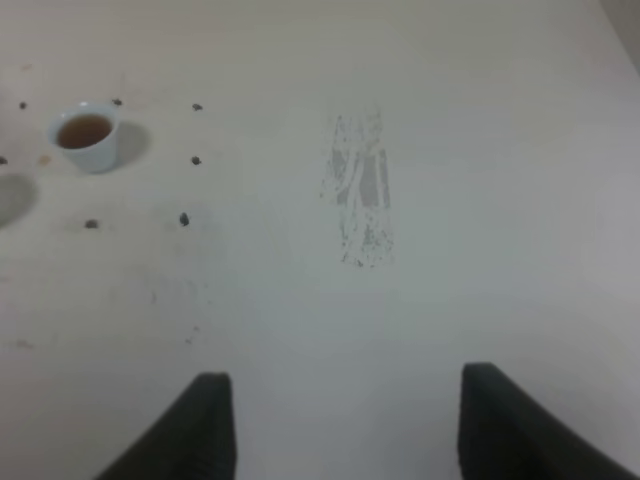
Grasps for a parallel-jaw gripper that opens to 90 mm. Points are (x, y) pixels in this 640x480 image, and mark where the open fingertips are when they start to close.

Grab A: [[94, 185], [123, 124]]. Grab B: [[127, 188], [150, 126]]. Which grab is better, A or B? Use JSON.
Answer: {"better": "A", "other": "slips"}

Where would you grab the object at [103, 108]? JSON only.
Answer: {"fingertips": [[45, 167], [140, 135]]}

